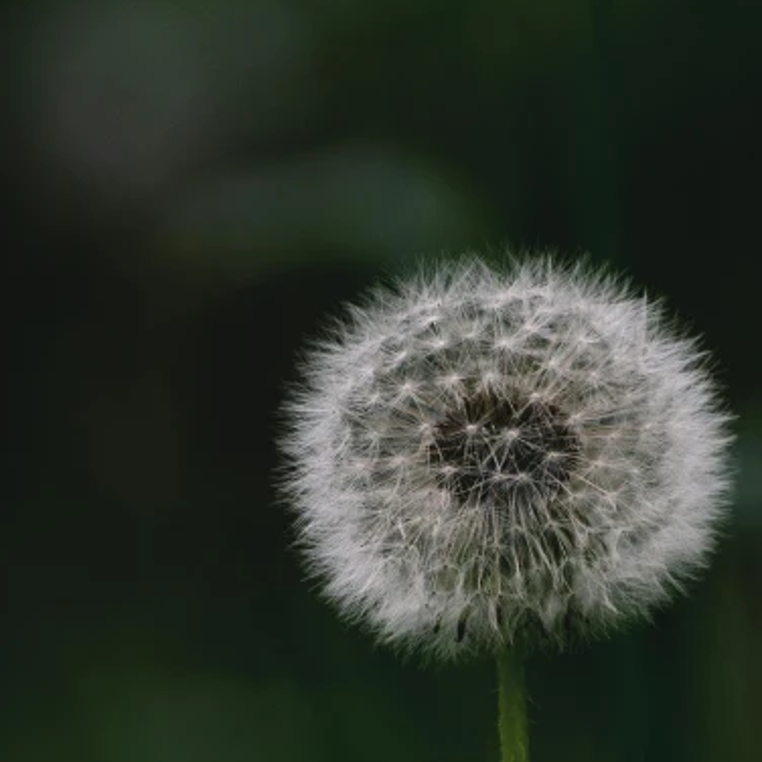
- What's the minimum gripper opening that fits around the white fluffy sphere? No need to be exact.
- ~46 mm
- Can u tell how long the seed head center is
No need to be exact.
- ~15 mm
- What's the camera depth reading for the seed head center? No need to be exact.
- ~235 mm
